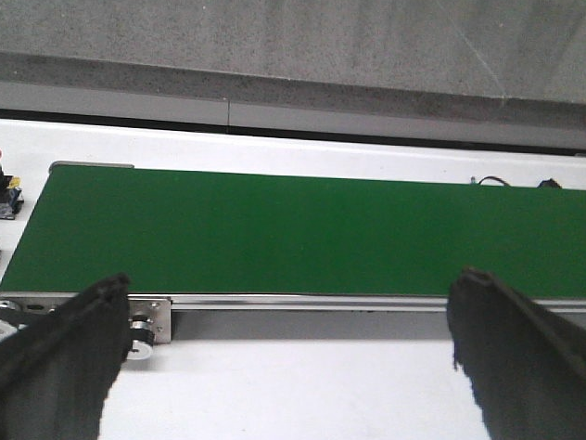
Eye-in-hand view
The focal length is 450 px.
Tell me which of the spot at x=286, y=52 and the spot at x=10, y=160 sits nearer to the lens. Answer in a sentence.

The spot at x=10, y=160 is nearer.

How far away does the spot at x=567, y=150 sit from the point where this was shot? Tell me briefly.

Depth: 68.9 cm.

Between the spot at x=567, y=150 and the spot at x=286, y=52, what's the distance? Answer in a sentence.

That's roughly 44.7 cm.

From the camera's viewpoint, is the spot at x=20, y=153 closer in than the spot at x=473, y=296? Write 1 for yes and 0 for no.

0

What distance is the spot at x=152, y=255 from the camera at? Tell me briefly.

Around 38.7 cm.

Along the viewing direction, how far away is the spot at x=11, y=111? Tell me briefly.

About 59.3 cm.

